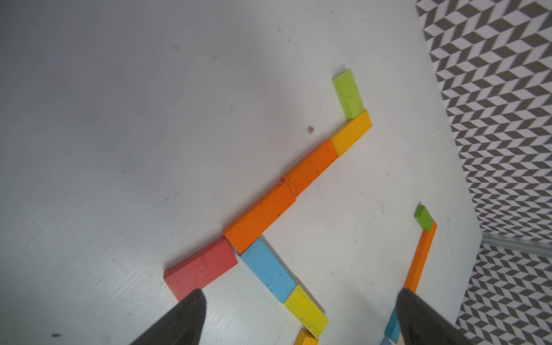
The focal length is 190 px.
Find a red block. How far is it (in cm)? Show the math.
Location: (200, 269)
Edges: (192, 254), (210, 282)
Span in the image = sqrt((210 - 192)^2 + (282 - 254)^2) = 33 px
Actual span ≈ 3.2 cm
Distance = focal length * actual span / span in the image = 190 * 3.2 / 33 = 18.4 cm
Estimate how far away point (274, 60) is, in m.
0.235
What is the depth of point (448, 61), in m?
0.436
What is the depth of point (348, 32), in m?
0.301
